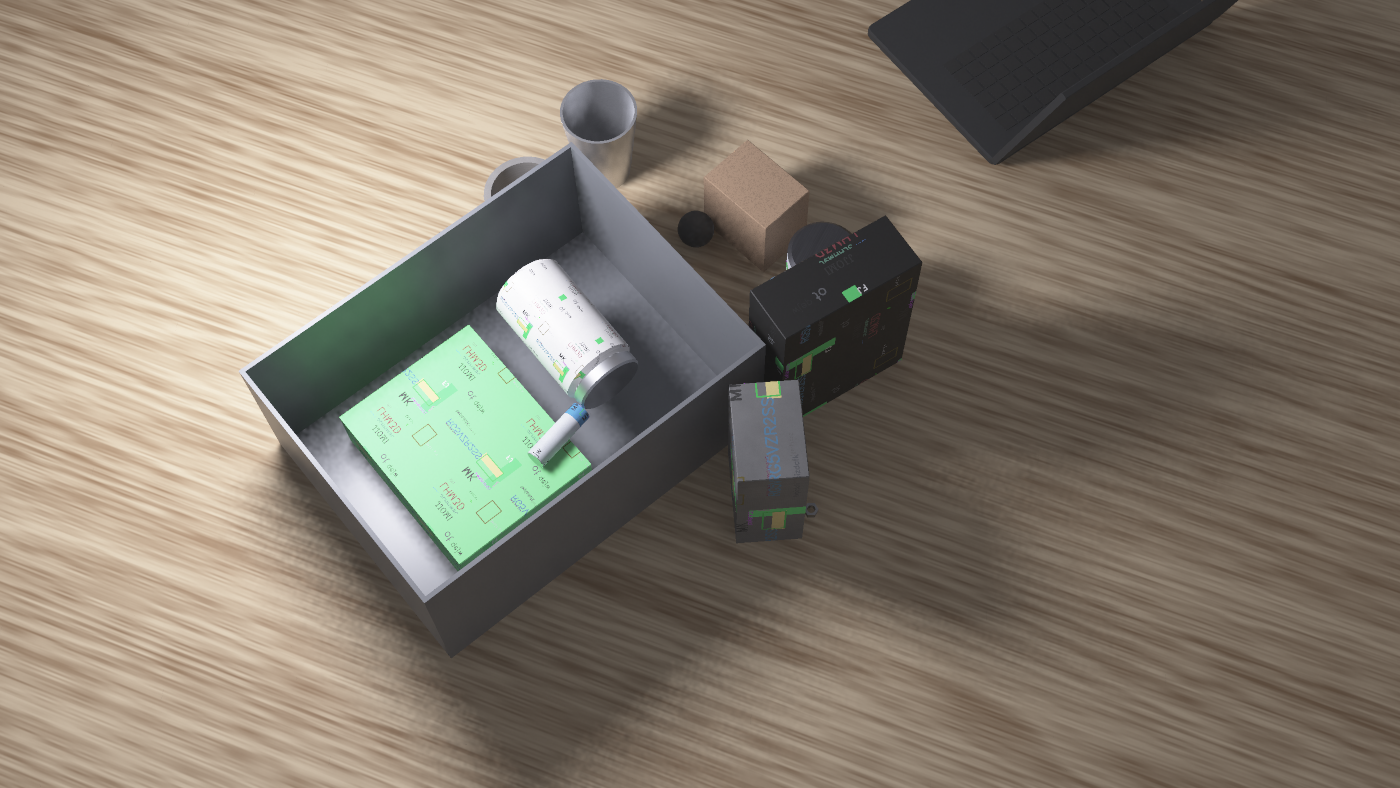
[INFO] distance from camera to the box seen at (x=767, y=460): 159 centimeters
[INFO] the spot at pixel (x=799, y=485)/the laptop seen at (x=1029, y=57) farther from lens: the laptop seen at (x=1029, y=57)
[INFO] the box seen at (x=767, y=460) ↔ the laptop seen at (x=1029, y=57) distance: 66 centimeters
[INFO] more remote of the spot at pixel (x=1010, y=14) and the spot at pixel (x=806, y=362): the spot at pixel (x=1010, y=14)
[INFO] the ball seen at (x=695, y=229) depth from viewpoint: 184 centimeters
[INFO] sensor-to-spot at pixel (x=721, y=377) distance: 162 centimeters
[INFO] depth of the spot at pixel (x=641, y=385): 180 centimeters
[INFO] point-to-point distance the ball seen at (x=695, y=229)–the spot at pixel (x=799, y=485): 37 centimeters
